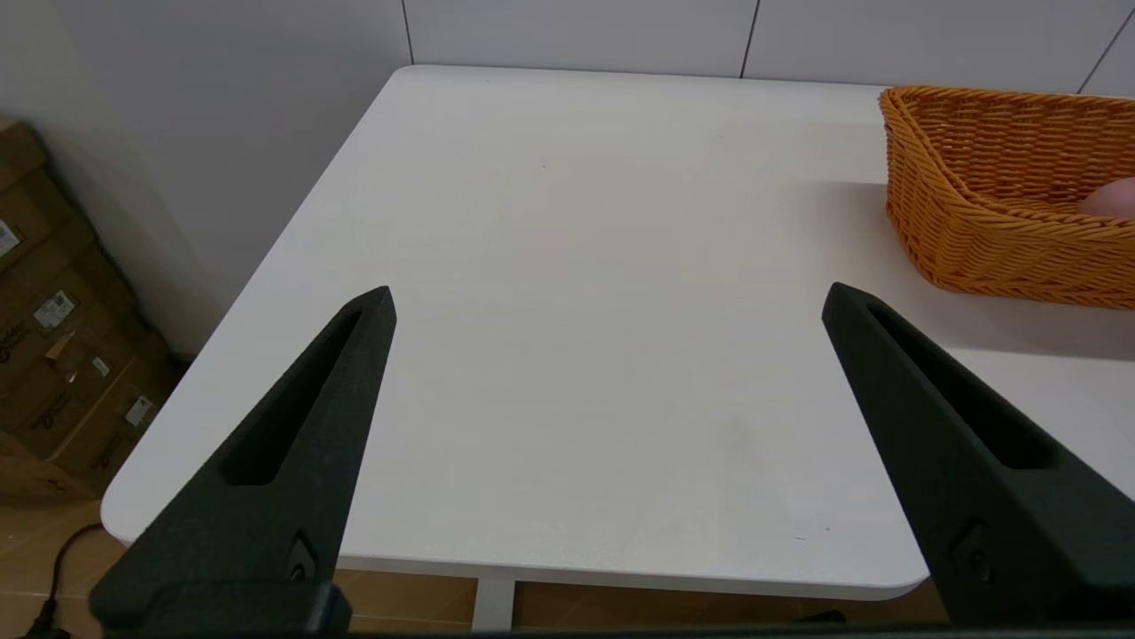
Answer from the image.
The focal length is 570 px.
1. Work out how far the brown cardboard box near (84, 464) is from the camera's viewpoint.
Roughly 1.034 m
